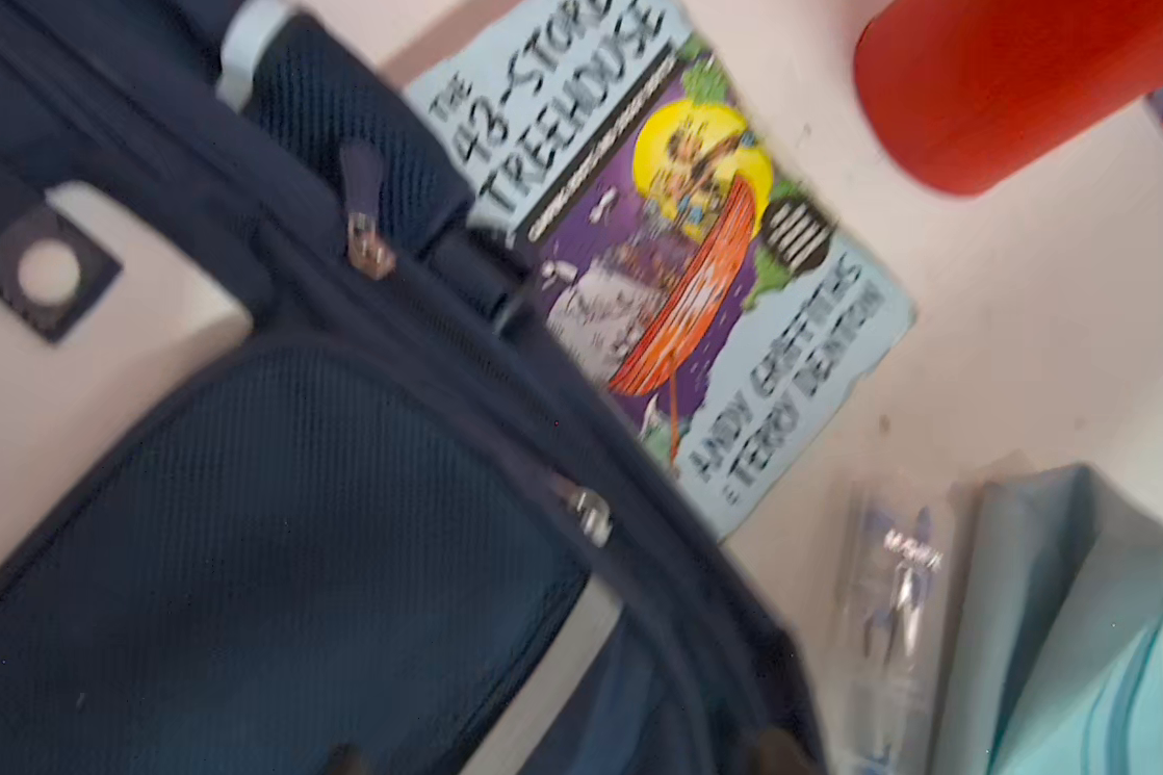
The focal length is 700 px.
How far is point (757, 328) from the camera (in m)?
0.28
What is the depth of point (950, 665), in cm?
28.9
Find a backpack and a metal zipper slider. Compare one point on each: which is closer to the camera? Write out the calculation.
Backpack: pixel (78, 468), depth ≈ 16.2 cm
Metal zipper slider: pixel (362, 169), depth ≈ 19.2 cm
Depths: 16.2 < 19.2
Answer: backpack
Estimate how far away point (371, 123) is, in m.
0.20
